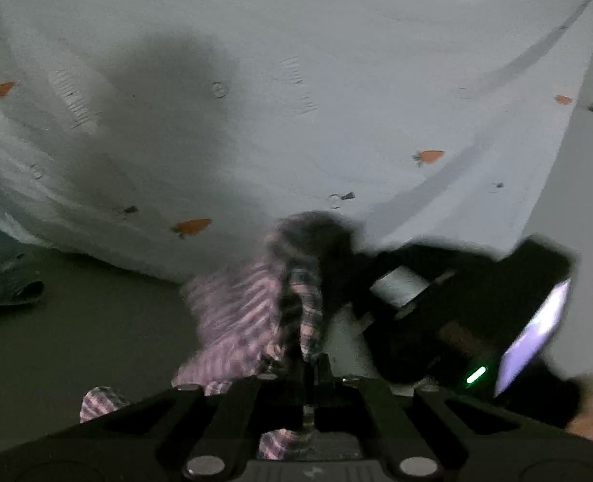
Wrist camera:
Looking at this photo, what's the depth of the carrot-print sheet at (361, 70)? Tell me briefly.
Roughly 61.4 cm from the viewpoint.
Looking at this photo, what's the depth of the spot at (188, 223)? Tell me briefly.
Roughly 65.6 cm from the viewpoint.
Looking at this photo, what's the depth of the spot at (439, 61)? Tell me briefly.
Roughly 63.8 cm from the viewpoint.
Looking at this photo, what's the depth of the spot at (117, 172)? Tell me briefly.
Roughly 58.0 cm from the viewpoint.
Looking at this photo, what's the depth of the spot at (460, 180)? Tell me briefly.
Roughly 77.1 cm from the viewpoint.
Looking at this photo, what's the depth of the spot at (426, 149)? Tell me briefly.
Roughly 70.7 cm from the viewpoint.
What distance is the spot at (186, 247) from the camera at? Tell me briefly.
Close to 67.4 cm.
